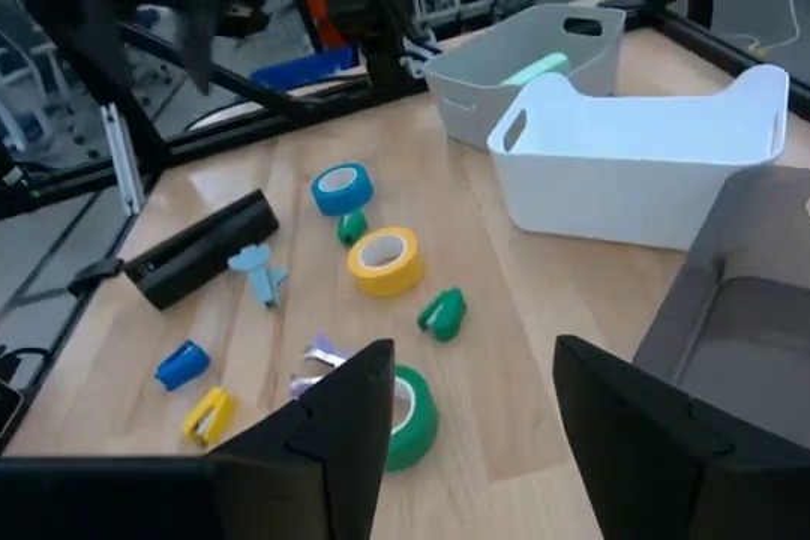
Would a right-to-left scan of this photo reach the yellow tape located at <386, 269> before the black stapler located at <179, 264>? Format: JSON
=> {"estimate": "yes"}
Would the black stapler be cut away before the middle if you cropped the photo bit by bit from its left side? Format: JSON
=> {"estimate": "yes"}
